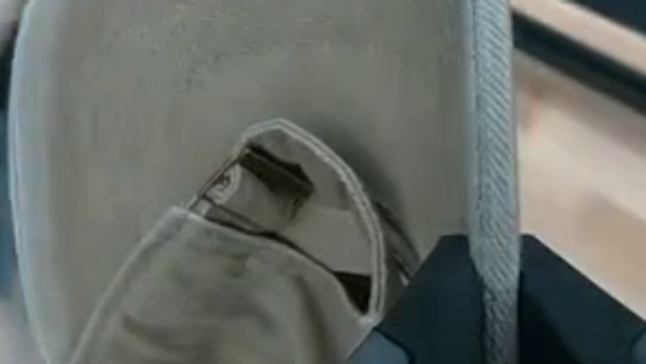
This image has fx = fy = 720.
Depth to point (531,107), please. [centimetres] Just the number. 44.8
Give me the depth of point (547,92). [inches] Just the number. 17.5
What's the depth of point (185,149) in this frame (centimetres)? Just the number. 18.8
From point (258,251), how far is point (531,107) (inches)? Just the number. 12.3
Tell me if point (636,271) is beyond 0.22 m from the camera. Yes.
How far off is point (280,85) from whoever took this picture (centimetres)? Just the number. 17.5
